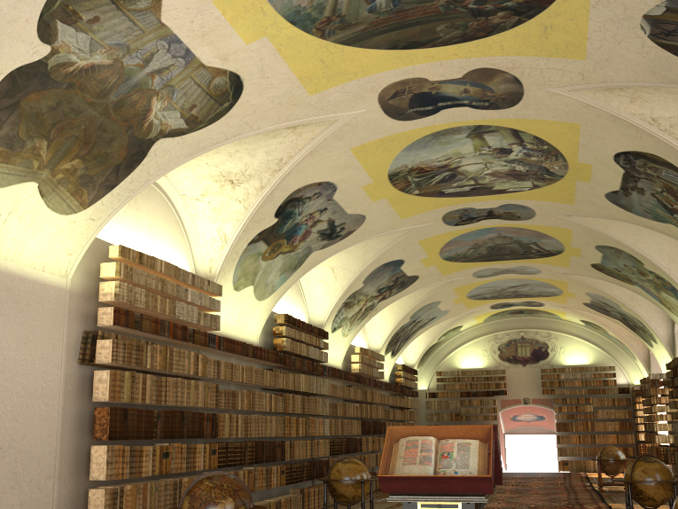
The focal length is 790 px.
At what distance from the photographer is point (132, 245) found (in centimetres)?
1375

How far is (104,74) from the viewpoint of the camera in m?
9.93

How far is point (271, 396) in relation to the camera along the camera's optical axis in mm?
18138

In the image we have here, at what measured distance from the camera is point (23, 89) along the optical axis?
9.25m

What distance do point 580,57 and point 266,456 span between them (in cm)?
1080

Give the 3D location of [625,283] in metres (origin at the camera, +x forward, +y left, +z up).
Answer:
(25.05, -9.11, -0.92)

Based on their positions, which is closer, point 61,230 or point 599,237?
point 61,230

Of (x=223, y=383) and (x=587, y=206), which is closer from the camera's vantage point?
(x=223, y=383)

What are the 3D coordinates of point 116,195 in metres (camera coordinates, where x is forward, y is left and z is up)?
(11.90, 3.37, 0.89)

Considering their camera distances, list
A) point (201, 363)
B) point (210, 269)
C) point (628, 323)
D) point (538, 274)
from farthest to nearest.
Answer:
point (628, 323), point (538, 274), point (210, 269), point (201, 363)

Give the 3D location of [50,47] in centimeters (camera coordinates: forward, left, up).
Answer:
(906, 333, 238)

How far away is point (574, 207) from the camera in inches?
752

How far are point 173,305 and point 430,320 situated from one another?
21236 mm

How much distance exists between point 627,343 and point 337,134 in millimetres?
25814

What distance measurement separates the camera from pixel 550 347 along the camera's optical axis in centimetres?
3861

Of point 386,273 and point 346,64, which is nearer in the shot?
point 346,64

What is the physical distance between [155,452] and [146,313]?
7.56 feet

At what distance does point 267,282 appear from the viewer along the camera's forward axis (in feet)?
60.0

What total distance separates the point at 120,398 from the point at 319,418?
40.8 feet

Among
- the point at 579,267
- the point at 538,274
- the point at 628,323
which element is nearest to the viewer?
the point at 579,267

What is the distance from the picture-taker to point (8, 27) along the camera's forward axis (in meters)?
8.48

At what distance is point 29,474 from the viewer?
1050cm

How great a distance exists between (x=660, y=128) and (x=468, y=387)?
2681 centimetres
